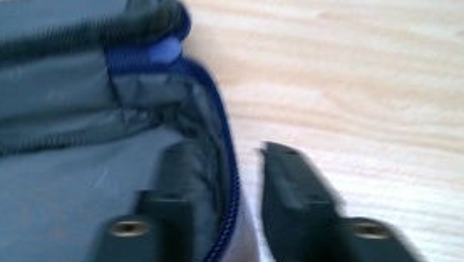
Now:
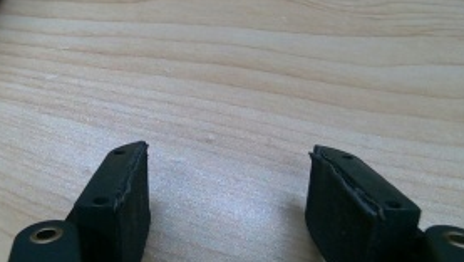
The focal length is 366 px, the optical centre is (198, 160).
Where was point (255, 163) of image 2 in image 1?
out of view
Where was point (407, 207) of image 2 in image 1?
on the gripper
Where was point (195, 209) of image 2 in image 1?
out of view
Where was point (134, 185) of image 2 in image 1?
on the gripper
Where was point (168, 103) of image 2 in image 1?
out of view
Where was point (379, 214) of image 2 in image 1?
on the gripper
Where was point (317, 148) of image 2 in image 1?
on the gripper
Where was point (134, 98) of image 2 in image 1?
out of view
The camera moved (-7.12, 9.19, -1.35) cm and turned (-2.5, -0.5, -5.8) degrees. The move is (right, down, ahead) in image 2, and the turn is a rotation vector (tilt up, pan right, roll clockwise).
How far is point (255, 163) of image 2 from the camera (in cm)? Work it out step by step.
In image 1: out of view, so can't triangulate
Estimated depth ≈ 11.8 cm
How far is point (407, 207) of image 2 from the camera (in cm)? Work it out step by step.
In image 1: it moves with the camera, so can't triangulate
Estimated depth ≈ 6.7 cm
